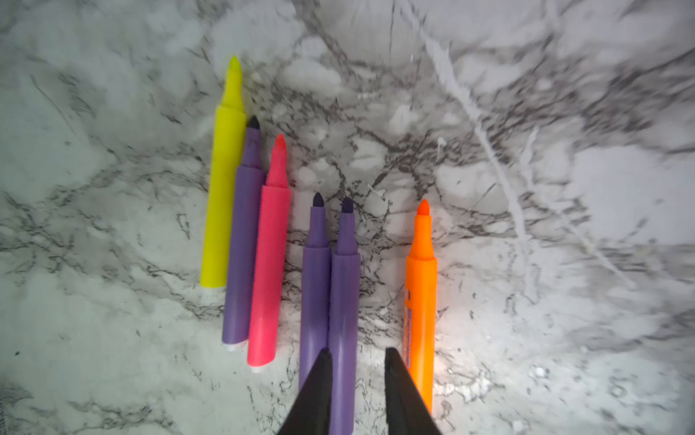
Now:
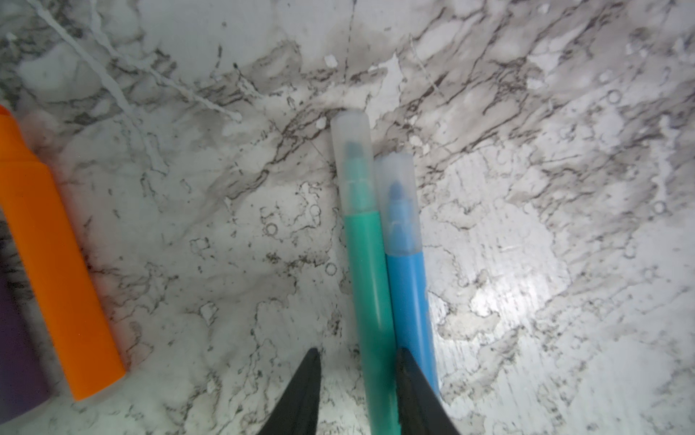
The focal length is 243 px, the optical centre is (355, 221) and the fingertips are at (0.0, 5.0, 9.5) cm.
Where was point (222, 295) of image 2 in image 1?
[539, 420]
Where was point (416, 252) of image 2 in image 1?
out of view
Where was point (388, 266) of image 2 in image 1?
out of view
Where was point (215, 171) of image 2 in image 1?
[584, 320]
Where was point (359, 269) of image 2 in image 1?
out of view
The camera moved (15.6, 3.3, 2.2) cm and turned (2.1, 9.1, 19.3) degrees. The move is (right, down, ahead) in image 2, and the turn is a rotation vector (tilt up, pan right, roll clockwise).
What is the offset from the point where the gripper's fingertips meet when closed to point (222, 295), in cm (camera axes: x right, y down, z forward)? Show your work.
Same point in image 1: (539, 420)
Lens distortion: small
Without the rotation = (539, 420) rotated by (-2.1, -9.1, -19.3) degrees = (538, 351)
Shift in x = 538 - 222 = 316 px
Pixels from centre = 538 - 355 = 183 px
Depth = (focal length · move right - pixels from centre · move ahead) / shift = (243 · 15.6 - 183 · 2.2) / 316 = (3790.8 - 402.6) / 316 = 3388.2 / 316 = 10.7 cm
Right of the camera ≈ -5.9 cm
Down from the camera ≈ 3.1 cm
From the fingertips = (right, down, depth) - fingertips = (-5.9, 3.1, 10.7) - (0.0, 5.0, 9.5) = (-5.9, -1.9, 1.2) cm
Is that point where the fingertips would close? no
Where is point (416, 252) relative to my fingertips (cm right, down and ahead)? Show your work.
Same point in image 1: out of view, so can't triangulate
Depth ≈ 9.3 cm
Right of the camera = (x - centre x) · depth / focal length = (416 - 355) · 9.3 / 243 = 2.3 cm
Down from the camera = (y - centre y) · depth / focal length = (252 - 221) · 9.3 / 243 = 1.2 cm
From the fingertips = (right, down, depth) - fingertips = (2.3, 1.2, 9.3) - (0.0, 5.0, 9.5) = (2.3, -3.8, -0.2) cm
Is that point where the fingertips would close? no
